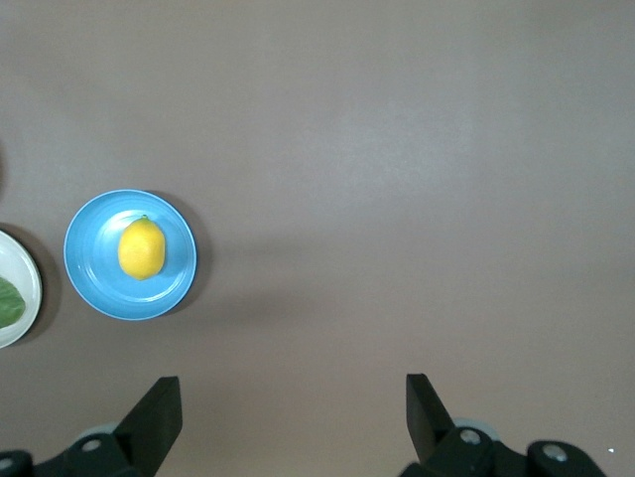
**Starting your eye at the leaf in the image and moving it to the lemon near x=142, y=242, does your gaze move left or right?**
right

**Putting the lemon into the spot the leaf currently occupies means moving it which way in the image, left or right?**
left

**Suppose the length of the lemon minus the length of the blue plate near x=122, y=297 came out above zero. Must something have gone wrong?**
yes

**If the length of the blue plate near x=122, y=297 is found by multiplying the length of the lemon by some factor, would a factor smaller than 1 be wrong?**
yes

